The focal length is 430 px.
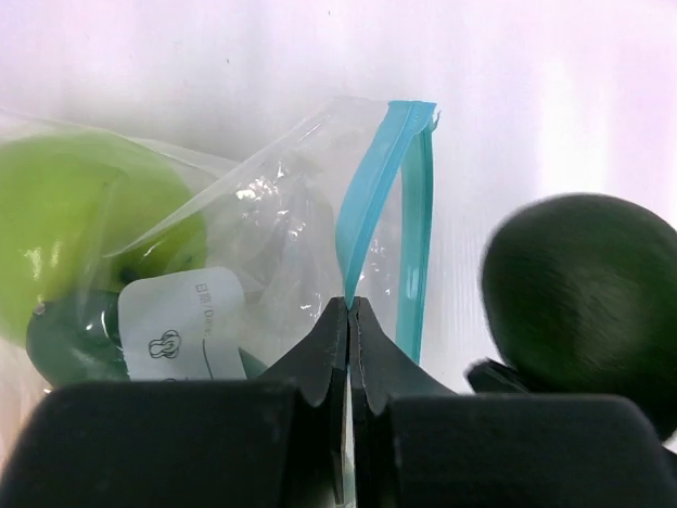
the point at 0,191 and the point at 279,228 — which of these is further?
the point at 279,228

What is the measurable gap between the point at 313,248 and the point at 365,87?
96mm

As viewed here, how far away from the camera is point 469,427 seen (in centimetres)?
3.2

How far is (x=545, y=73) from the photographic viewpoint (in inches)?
11.15

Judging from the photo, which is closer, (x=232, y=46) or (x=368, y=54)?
(x=232, y=46)

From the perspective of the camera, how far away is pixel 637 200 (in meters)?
0.32

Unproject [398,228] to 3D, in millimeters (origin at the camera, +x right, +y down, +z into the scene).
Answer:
(36, -15, 250)

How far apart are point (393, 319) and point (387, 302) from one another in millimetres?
11

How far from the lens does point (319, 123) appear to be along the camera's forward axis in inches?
9.07

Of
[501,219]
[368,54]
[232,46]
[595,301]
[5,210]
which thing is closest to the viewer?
[595,301]

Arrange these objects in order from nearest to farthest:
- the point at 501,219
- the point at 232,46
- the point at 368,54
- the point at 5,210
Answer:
the point at 5,210 < the point at 232,46 < the point at 368,54 < the point at 501,219

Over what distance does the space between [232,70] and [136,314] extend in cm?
13.6

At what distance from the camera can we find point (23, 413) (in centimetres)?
18.1

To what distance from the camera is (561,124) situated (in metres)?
0.29

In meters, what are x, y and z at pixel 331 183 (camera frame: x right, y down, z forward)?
(-0.004, -0.036, 0.221)

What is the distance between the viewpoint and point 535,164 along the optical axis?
28.5 cm

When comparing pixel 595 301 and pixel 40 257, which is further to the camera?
pixel 40 257

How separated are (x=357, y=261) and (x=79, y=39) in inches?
6.57

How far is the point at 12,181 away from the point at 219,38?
115 mm

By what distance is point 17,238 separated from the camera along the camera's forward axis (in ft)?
0.50

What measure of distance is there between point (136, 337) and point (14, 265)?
6.1 cm

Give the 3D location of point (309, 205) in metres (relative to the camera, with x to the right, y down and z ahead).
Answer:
(-0.015, -0.025, 0.223)

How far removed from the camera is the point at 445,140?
0.26 m
